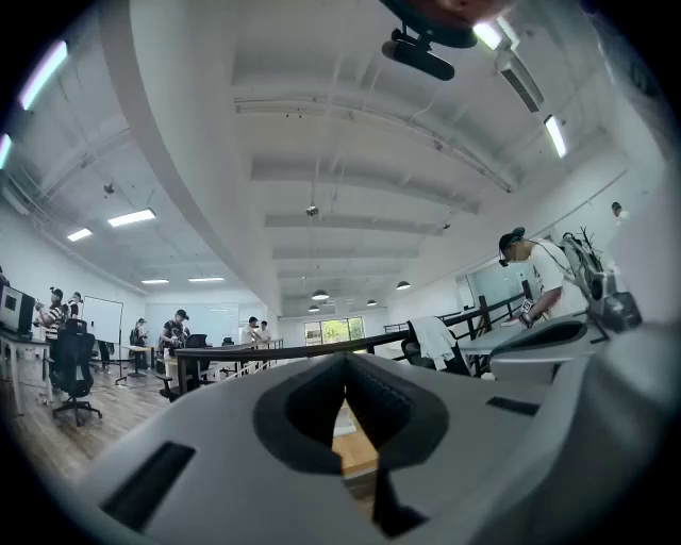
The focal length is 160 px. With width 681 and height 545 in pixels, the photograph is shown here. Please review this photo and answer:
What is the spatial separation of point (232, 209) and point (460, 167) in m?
4.14

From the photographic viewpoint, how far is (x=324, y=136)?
76.17 inches

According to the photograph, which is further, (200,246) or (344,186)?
(200,246)

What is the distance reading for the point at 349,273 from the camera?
603.1cm

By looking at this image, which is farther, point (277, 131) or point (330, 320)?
point (330, 320)

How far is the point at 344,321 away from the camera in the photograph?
6.02 m

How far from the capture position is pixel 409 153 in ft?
7.48

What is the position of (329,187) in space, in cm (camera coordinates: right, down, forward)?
(-24.6, -167.5, 292.0)

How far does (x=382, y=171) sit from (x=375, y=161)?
11.66 inches

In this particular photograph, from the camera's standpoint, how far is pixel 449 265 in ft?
16.01

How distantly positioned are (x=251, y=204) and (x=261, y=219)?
2.588 ft

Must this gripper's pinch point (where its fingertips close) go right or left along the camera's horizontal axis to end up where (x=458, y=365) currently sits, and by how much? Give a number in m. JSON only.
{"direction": "right", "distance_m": 0.850}

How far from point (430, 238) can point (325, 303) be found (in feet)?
15.29

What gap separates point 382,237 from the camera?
4.86 metres

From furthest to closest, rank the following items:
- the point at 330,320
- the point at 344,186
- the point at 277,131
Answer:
the point at 330,320
the point at 344,186
the point at 277,131

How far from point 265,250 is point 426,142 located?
4.18m

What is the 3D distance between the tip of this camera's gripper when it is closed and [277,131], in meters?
2.79

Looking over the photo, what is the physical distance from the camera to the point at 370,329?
5.91 m

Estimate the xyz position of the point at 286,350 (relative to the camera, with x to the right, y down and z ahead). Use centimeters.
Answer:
(-41.0, 57.8, 109.4)

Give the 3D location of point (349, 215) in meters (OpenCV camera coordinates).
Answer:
(0.188, -1.428, 3.827)

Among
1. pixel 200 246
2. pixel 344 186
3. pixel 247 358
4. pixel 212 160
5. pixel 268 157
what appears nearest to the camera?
pixel 247 358

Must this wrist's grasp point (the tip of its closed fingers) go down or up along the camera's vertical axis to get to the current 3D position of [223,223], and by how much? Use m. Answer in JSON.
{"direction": "up", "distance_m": 0.665}

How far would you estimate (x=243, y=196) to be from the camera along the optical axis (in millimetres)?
2155

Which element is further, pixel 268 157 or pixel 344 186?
pixel 344 186

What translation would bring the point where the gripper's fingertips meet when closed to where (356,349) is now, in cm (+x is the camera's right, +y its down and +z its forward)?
(11.6, 57.5, 113.2)

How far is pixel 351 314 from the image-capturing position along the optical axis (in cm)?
609.4

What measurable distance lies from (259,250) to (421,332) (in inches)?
136.09
